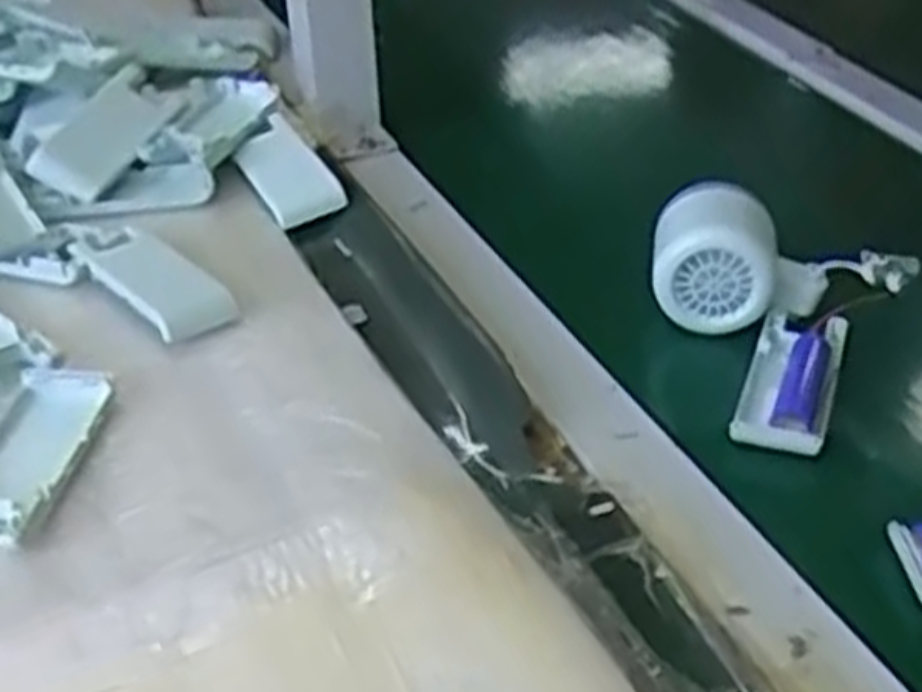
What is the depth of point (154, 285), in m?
0.574
